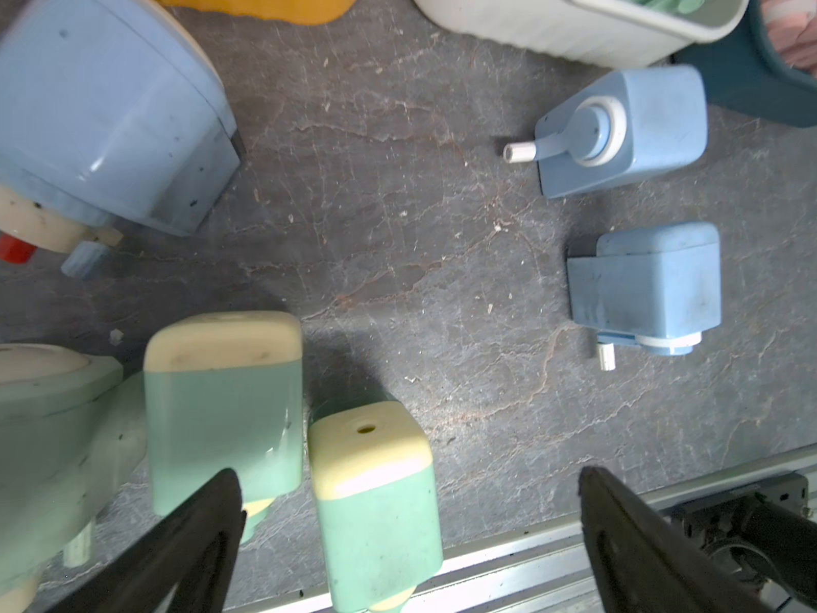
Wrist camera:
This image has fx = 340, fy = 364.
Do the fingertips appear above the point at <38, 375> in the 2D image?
No.
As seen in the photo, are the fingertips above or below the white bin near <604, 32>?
Below.
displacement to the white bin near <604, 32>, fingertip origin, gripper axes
126 millimeters right, 130 millimeters up and 203 millimeters forward.
